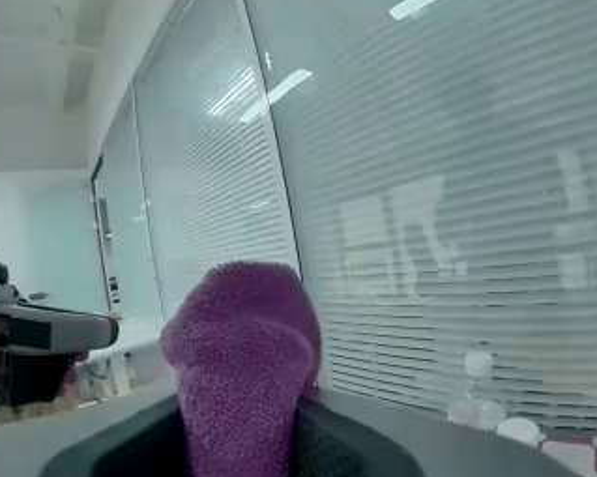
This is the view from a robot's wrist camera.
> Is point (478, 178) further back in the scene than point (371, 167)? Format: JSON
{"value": false}
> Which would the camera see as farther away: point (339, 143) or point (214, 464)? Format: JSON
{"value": "point (339, 143)"}
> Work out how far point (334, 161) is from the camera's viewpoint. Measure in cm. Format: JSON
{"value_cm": 66.0}
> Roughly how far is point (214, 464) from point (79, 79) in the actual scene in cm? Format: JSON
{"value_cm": 375.4}
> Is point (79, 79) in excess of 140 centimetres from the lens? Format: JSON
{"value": true}
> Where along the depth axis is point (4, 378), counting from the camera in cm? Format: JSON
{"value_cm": 13.5}
